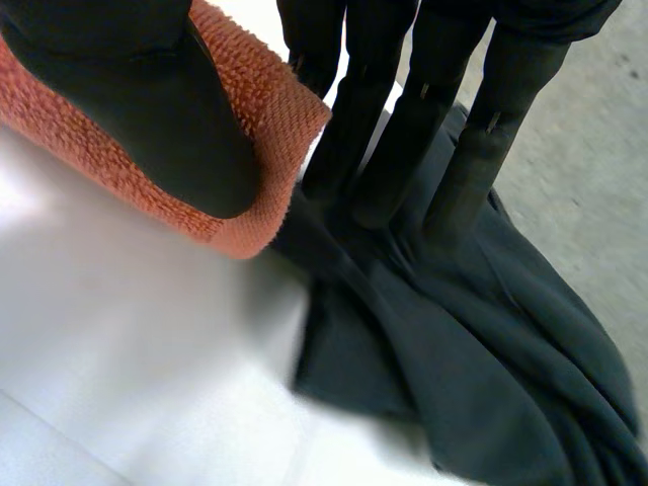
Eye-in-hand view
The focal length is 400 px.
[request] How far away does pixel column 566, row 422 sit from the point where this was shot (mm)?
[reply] 178 mm
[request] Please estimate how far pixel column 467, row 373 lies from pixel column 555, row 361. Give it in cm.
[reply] 4.5 cm
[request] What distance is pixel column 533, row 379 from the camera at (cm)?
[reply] 18.1 cm
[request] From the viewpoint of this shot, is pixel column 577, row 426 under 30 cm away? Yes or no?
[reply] Yes
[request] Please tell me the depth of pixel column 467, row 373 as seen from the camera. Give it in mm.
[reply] 171 mm
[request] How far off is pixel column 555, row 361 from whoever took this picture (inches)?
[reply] 7.1 in
